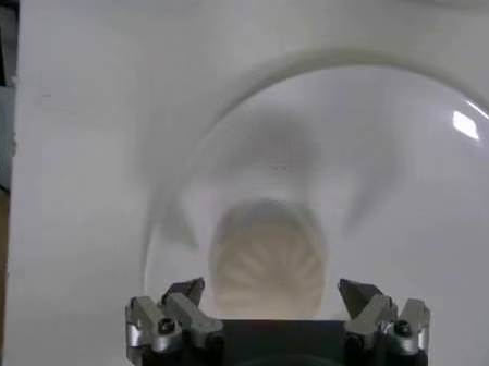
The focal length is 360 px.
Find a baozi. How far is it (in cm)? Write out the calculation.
Location: (268, 255)
Endpoints: (210, 266), (324, 266)
Size in pixels = 324 − 210 = 114 px
Physical size ≈ 8.6 cm
Distance from the camera = focal length × physical size / size in pixels = 360 × 8.6 / 114 = 27.2 cm
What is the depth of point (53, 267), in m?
0.257
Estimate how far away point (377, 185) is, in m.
0.275
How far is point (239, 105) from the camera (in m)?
0.270
